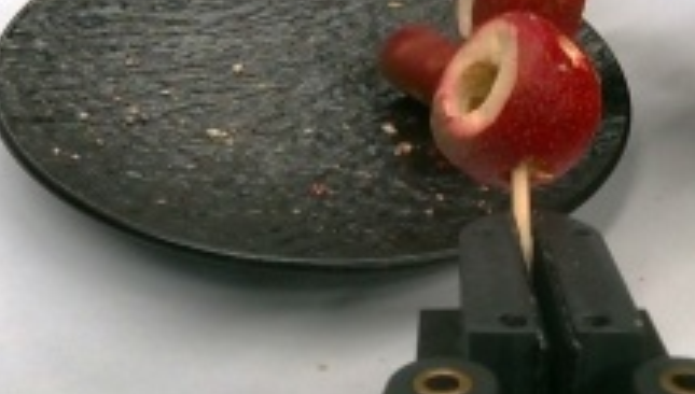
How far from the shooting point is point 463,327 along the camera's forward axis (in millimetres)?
78

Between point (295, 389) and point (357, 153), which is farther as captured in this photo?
point (357, 153)

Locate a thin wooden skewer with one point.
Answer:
(518, 195)

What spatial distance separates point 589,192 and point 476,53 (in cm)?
11.3

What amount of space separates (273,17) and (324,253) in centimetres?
14.0

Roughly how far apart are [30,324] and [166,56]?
11.0 centimetres

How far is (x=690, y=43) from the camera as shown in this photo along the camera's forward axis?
0.319 meters

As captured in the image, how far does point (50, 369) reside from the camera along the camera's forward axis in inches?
7.00

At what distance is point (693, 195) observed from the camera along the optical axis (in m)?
0.234

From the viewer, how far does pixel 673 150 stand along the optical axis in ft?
0.833

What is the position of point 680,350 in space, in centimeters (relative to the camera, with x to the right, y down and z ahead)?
(9.3, 4.3, 18.4)

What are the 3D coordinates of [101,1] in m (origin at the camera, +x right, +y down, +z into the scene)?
(-0.086, -0.070, 0.271)

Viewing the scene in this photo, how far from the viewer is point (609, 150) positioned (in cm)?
21.4

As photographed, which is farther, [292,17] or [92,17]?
[292,17]

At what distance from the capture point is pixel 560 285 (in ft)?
0.271

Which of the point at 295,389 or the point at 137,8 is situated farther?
the point at 137,8

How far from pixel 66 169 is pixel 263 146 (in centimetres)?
5.7

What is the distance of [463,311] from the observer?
8.1 cm
